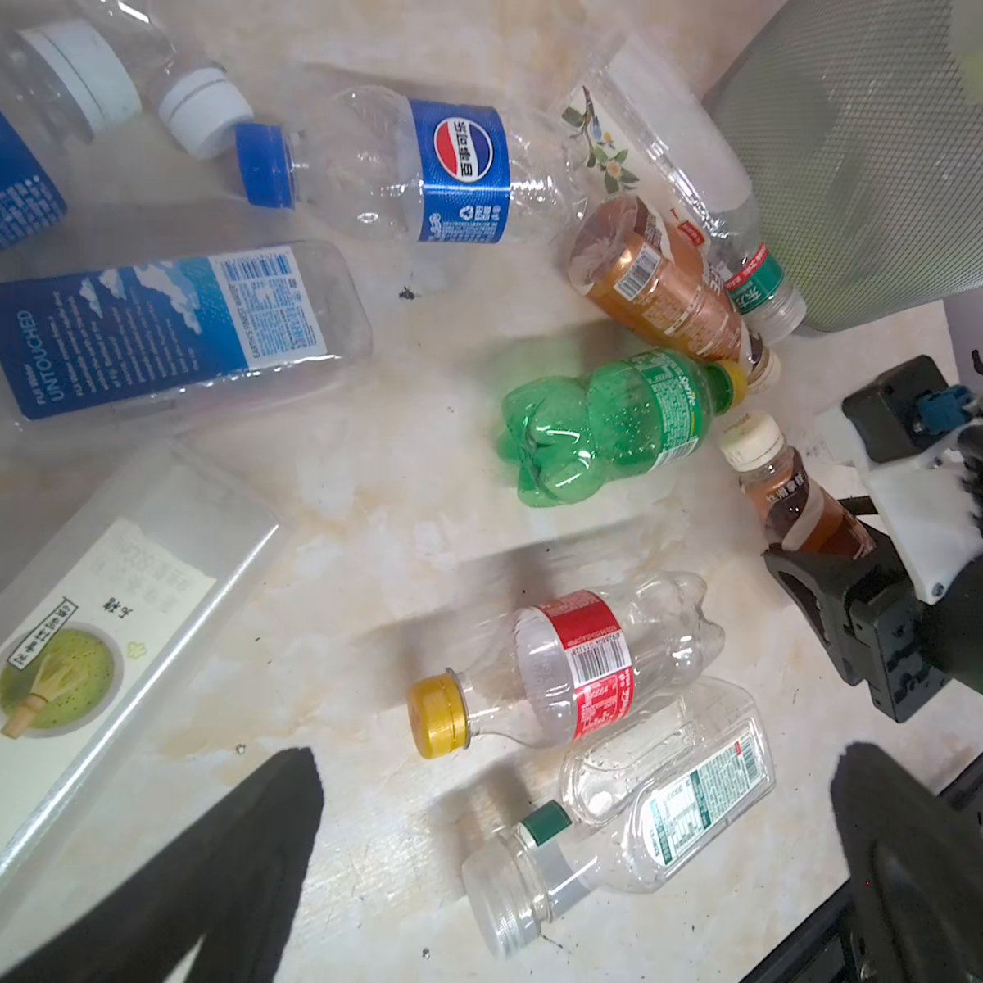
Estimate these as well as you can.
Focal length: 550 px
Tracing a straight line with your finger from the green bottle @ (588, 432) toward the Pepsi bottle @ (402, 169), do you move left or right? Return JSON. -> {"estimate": "left"}
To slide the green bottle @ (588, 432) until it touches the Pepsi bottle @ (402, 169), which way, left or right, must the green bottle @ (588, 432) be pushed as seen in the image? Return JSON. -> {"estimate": "left"}
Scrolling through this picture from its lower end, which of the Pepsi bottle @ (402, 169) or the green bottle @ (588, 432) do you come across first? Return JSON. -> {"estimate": "the green bottle"}
